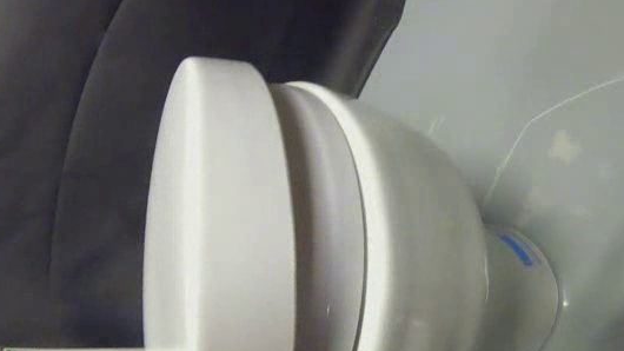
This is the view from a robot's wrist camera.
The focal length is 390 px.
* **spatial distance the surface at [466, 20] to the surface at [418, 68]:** 6.0 inches
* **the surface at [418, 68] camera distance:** 28.1 inches
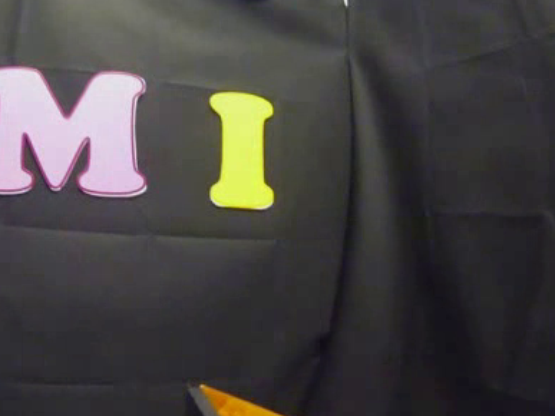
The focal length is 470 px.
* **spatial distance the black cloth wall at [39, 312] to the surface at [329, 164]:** 31.0 inches
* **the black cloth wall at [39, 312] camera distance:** 32.3 inches
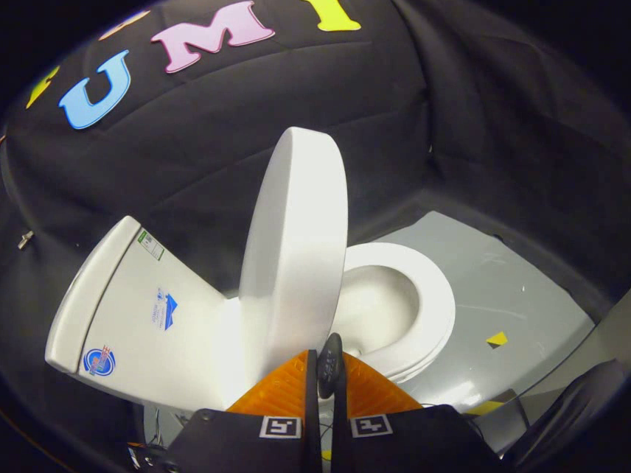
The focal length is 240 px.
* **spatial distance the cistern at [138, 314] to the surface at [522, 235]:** 46.7 inches
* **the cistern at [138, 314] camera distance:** 10.8 inches
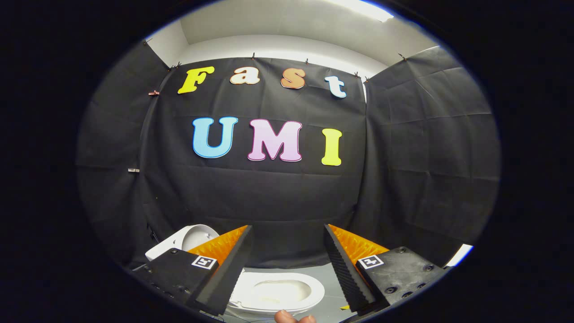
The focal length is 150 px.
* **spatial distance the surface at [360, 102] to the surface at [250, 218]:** 54.8 inches
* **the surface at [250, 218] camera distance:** 34.6 inches
